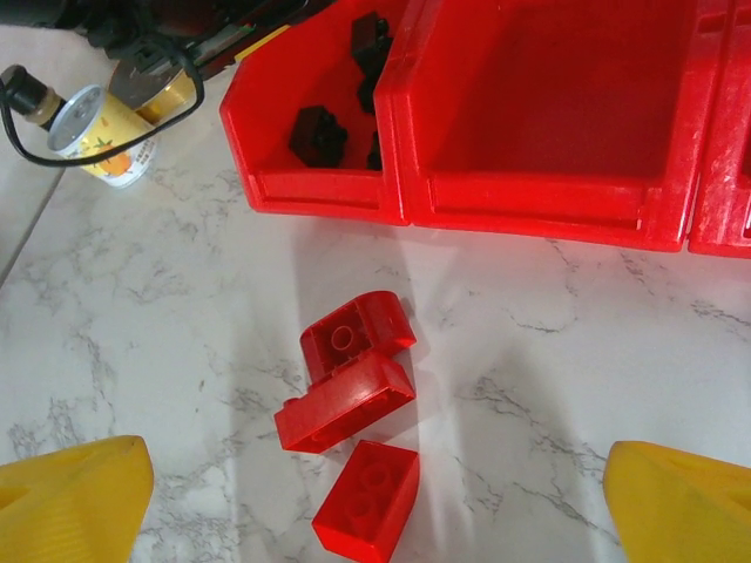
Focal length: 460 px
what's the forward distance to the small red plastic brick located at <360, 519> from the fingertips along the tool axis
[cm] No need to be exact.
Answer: 7
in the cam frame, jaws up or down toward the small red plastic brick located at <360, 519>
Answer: down
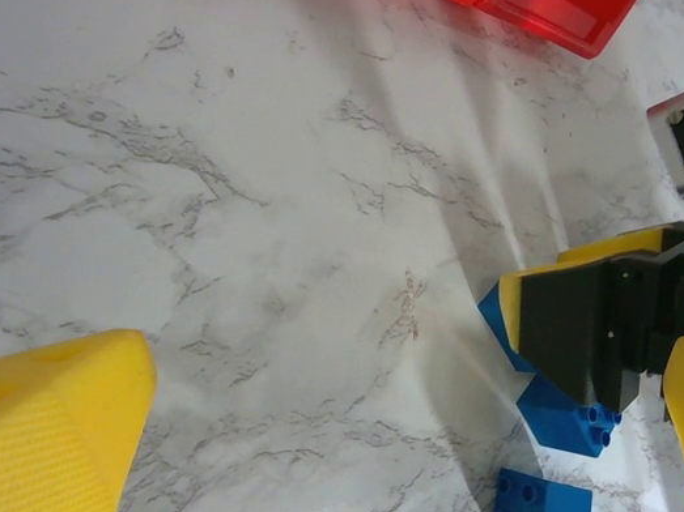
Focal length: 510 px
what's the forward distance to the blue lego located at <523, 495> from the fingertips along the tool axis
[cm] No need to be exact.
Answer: 8
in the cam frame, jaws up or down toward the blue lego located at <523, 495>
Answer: down
